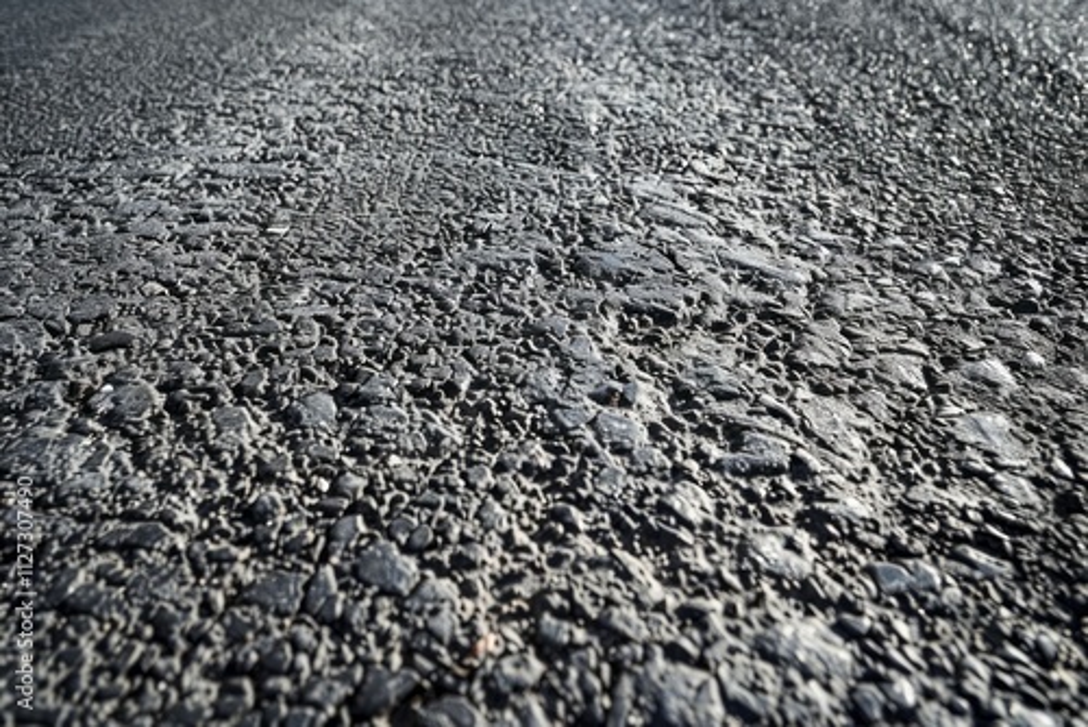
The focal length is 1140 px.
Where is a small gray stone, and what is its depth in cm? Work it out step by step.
Pixel: (808, 649)
Edges: (760, 634), (851, 664)
Apparent size = √((851 − 760)² + (664 − 634)²) = 96 px
True size ≈ 1.5 cm
Depth = focal length × true size ÷ apparent size = 1140 × 1.5 ÷ 96 = 17.8 cm
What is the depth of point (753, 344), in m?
0.242
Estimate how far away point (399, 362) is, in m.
0.236
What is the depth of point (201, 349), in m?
0.238
